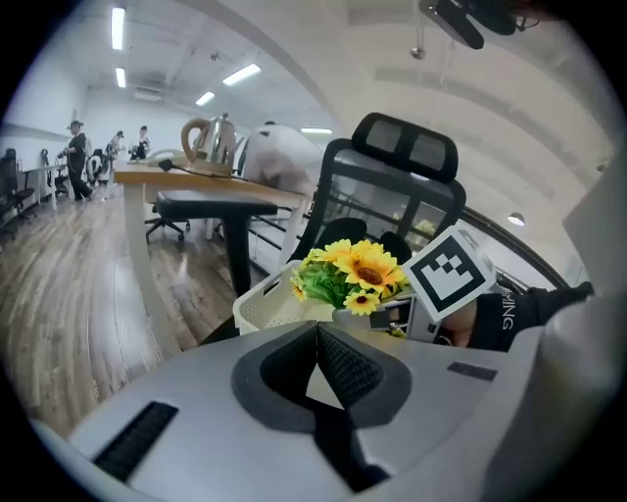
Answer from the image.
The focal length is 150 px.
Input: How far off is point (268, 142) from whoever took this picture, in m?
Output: 0.500 metres.
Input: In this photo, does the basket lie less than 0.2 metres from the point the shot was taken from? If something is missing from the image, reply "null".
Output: No.
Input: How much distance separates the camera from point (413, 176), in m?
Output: 0.418 metres.
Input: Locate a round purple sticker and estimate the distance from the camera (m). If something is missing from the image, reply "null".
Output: null
